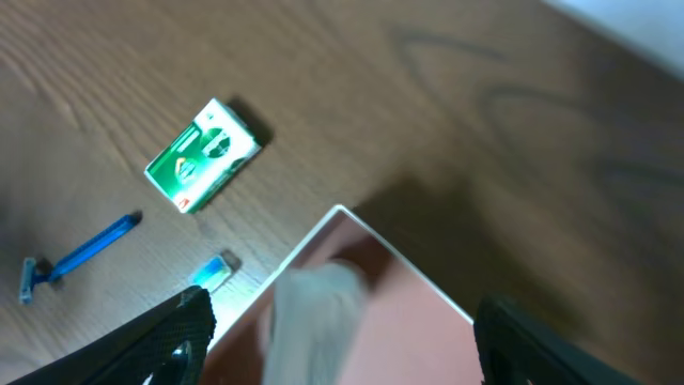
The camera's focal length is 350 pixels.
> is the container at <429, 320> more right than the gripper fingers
yes
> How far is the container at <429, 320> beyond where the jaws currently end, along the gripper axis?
roughly 14.3 cm
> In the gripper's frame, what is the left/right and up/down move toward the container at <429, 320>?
7.3 cm right, 14.4 cm down
